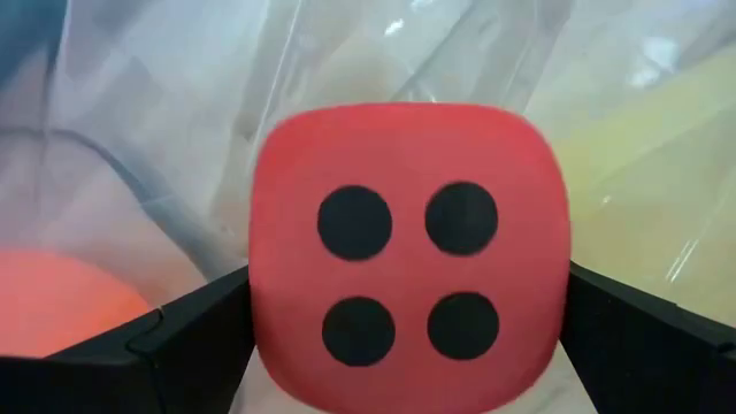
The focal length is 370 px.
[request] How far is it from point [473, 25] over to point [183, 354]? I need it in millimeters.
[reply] My estimate is 168 millimetres.
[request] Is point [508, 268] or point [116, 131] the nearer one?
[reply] Point [508, 268].
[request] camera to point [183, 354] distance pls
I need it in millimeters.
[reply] The depth is 68 millimetres.
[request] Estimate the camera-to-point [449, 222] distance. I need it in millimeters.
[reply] It's roughly 79 millimetres from the lens.
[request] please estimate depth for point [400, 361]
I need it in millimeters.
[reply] It's 81 millimetres away.
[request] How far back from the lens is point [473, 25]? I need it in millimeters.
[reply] About 167 millimetres.
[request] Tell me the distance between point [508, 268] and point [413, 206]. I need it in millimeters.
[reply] Around 25 millimetres.
